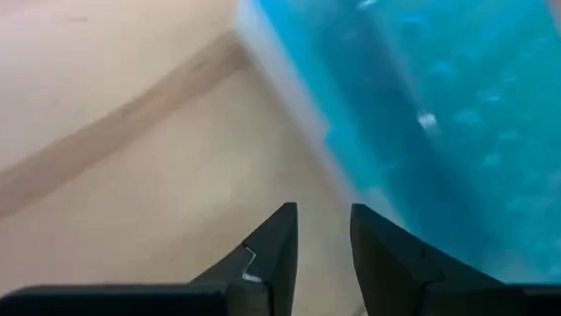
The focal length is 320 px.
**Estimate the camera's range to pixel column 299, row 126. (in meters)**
roughly 0.163 m

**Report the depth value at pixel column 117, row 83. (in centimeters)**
roughly 14.1 cm

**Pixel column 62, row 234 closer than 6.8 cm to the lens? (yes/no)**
no

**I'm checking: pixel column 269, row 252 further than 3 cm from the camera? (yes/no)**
yes

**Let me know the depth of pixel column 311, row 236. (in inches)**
roughly 5.9 in

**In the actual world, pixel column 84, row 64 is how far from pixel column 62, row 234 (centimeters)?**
roughly 7.0 cm

